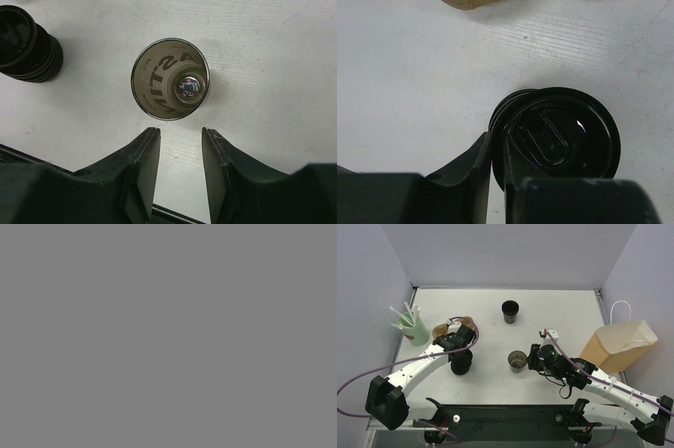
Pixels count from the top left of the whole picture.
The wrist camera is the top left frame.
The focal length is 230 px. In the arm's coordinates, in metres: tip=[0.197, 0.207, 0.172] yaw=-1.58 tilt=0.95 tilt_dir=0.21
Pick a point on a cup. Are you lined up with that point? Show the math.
Cup: pixel (170, 79)
Spot straight below the gripper: (213, 114)
Gap right in the picture: about -0.062 m
Gap up in the picture: about 0.050 m
Picture right, in the arm's axes = (cos(yaw), sin(yaw)) = (cos(-1.58), sin(-1.58)) = (-0.009, -1.000)
Picture up, in the arm's axes = (-sin(yaw), cos(yaw)) = (1.000, -0.009)
Move = gap right * picture right + gap up * picture up = -0.062 * (-0.009, -1.000) + 0.050 * (1.000, -0.009) = (0.051, 0.062) m
New position = tip + move = (0.197, 0.207) + (0.051, 0.062) = (0.248, 0.269) m
Length of the move = sqrt(0.051^2 + 0.062^2) = 0.080 m
Lined up (within 0.02 m)? 0.080 >= 0.02, so no
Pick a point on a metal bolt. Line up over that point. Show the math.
Metal bolt: pixel (189, 87)
Spot straight below the gripper: (213, 114)
Gap right in the picture: about -0.035 m
Gap up in the picture: about 0.039 m
Picture right, in the arm's axes = (cos(yaw), sin(yaw)) = (cos(-1.58), sin(-1.58)) = (-0.009, -1.000)
Picture up, in the arm's axes = (-sin(yaw), cos(yaw)) = (1.000, -0.009)
Move = gap right * picture right + gap up * picture up = -0.035 * (-0.009, -1.000) + 0.039 * (1.000, -0.009) = (0.039, 0.035) m
New position = tip + move = (0.197, 0.207) + (0.039, 0.035) = (0.236, 0.242) m
Length of the move = sqrt(0.039^2 + 0.035^2) = 0.052 m
Lined up already (within 0.02 m)? 0.052 >= 0.02, so no
